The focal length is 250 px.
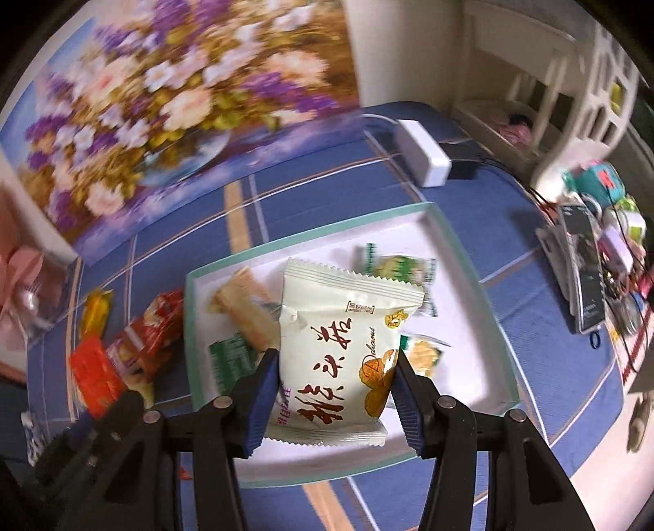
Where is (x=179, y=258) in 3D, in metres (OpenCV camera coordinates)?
(-0.213, -0.041, 0.304)

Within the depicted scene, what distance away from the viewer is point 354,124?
33.1 centimetres

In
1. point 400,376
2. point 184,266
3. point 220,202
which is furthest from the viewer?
point 220,202

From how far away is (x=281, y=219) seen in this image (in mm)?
305

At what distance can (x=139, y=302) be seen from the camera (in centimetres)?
28.5

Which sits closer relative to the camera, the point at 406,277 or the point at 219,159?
the point at 406,277

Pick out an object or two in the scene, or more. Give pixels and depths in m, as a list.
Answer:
- pale-green crimped biscuit packet (348, 347): 0.105 m
- white rectangular teal-rimmed tray (458, 306): 0.234 m

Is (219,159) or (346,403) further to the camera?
(219,159)

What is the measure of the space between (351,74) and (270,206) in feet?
0.754

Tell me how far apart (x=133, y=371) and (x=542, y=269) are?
0.532 meters

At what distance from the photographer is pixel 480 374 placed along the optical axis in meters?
0.204

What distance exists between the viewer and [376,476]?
0.181 m

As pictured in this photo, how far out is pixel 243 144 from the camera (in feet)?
1.009

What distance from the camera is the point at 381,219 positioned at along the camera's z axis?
264mm

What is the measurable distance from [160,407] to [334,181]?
0.370 meters

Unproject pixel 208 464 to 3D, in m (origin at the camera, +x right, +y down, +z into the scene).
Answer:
(-0.032, 0.047, 0.048)

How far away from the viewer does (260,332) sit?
20.5cm

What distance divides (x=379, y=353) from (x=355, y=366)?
0.012 m
